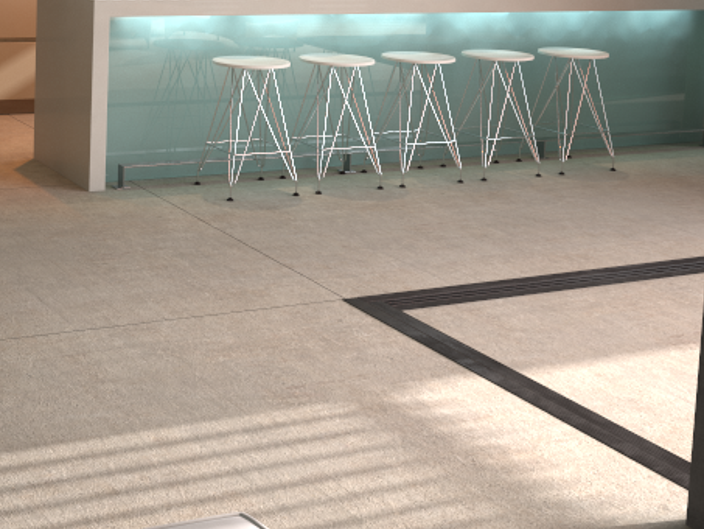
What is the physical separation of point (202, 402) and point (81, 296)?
1.04m

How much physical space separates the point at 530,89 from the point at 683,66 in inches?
45.0

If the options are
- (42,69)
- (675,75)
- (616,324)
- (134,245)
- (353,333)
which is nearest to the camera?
(353,333)

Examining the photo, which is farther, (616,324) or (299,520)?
(616,324)

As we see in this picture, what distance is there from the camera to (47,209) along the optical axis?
5.99 meters

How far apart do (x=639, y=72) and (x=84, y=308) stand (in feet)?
14.9

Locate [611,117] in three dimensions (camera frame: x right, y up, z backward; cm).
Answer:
(151, 86, -817)

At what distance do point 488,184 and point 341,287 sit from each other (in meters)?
2.08

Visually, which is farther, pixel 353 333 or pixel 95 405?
pixel 353 333

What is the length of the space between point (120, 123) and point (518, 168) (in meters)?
2.20

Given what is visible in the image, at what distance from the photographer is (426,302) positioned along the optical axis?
199 inches

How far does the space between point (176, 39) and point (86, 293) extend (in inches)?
81.5

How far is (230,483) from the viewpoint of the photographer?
349cm

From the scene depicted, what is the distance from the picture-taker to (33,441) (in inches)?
143

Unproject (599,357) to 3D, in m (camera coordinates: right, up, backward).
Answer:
(0.79, -0.29, -4.66)

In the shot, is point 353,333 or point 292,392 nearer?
point 292,392

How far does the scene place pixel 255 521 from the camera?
2458mm

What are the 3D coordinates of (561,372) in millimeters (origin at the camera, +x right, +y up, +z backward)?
(647, -325, -4493)

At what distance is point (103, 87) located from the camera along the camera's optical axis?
20.5ft

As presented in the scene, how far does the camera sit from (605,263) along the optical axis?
570 cm

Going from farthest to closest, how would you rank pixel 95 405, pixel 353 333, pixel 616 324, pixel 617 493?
pixel 616 324
pixel 353 333
pixel 95 405
pixel 617 493

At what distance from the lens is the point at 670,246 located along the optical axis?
6.04 metres

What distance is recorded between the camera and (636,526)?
345 centimetres
